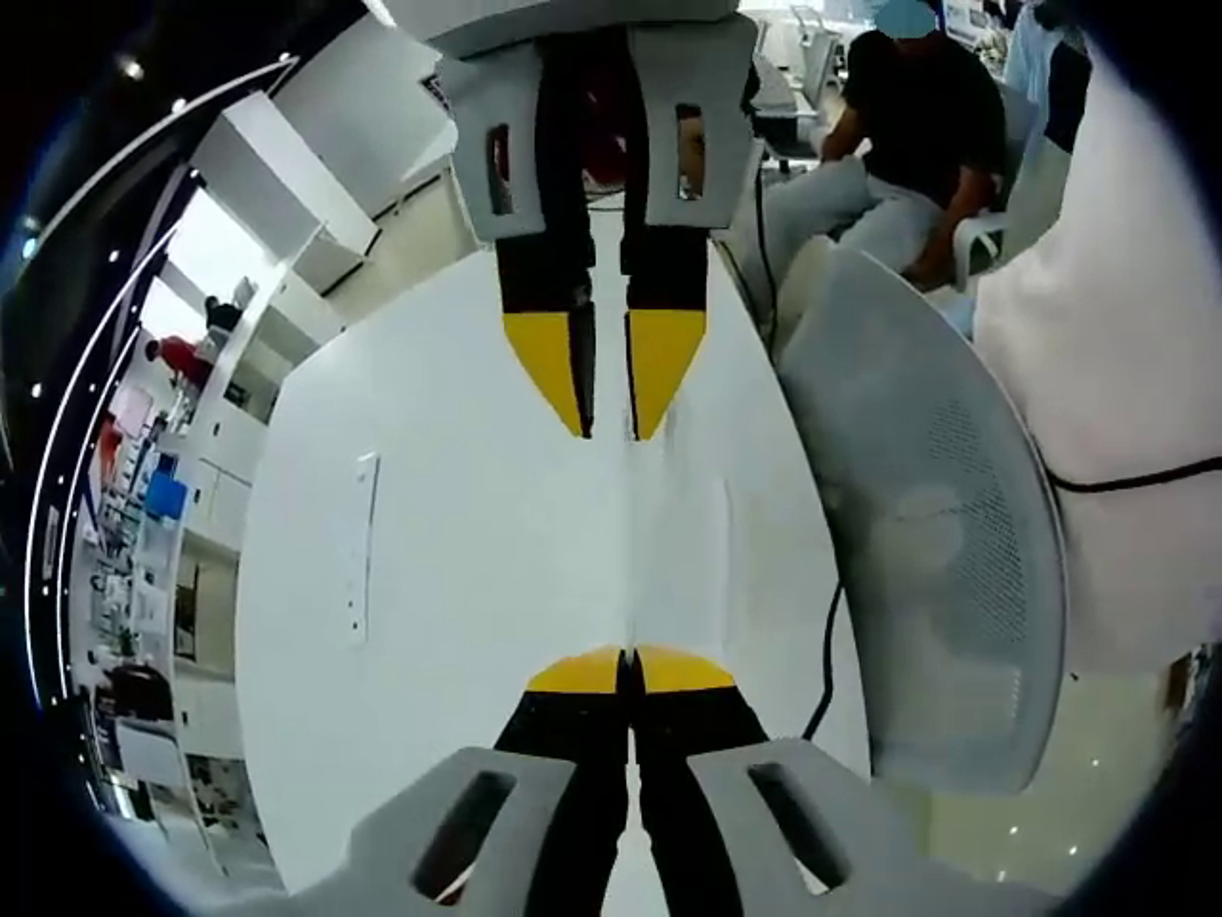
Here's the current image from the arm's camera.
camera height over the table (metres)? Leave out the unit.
0.363
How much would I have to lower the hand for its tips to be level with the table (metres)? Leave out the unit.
0.237
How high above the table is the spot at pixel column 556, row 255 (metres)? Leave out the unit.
0.304
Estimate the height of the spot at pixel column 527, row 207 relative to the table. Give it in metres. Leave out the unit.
0.318
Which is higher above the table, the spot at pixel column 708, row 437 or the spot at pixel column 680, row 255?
spot at pixel column 680, row 255
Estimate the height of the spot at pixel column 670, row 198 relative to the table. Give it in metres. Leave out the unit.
0.311
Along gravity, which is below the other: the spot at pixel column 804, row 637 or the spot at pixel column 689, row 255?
spot at pixel column 804, row 637
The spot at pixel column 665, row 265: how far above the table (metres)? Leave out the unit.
0.295
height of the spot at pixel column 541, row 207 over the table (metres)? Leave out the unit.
0.317
